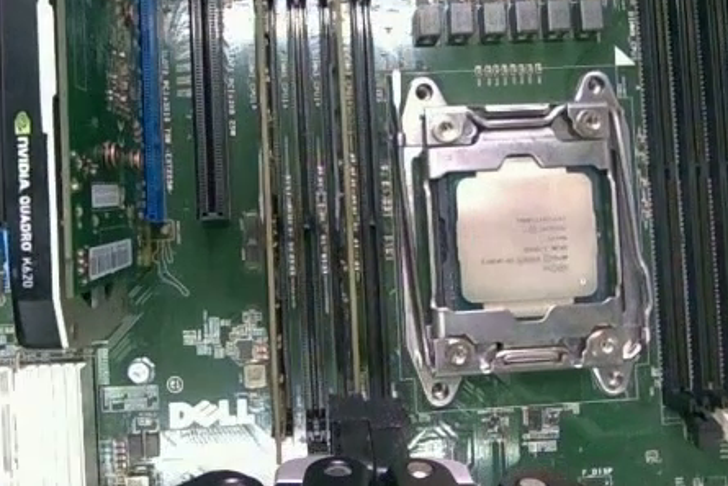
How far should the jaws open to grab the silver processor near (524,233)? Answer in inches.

1.7 inches

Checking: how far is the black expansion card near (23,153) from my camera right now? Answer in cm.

13.4 centimetres

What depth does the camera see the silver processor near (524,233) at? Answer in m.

0.199 metres

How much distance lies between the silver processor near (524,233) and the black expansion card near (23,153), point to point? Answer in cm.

14.1 centimetres

